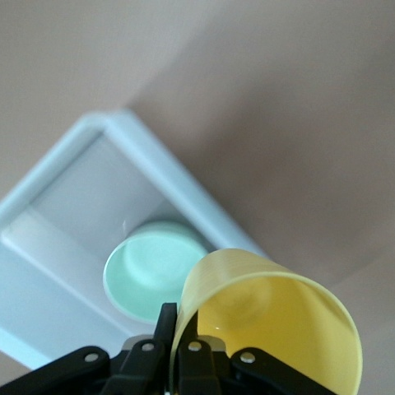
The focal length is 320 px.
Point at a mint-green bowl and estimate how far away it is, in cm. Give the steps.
Position in the image: (149, 272)
Edges: (124, 314), (176, 222)
Apparent size = sqrt((176 - 124)^2 + (314 - 222)^2) = 106 px
Actual size: about 11.8 cm
Distance = focal length * actual size / apparent size = 320 * 11.8 / 106 = 35.6 cm
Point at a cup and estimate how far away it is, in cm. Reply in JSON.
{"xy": [279, 330], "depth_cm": 19.6}
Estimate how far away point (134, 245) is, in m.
0.373
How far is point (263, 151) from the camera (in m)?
0.336
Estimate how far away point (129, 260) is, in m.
0.380
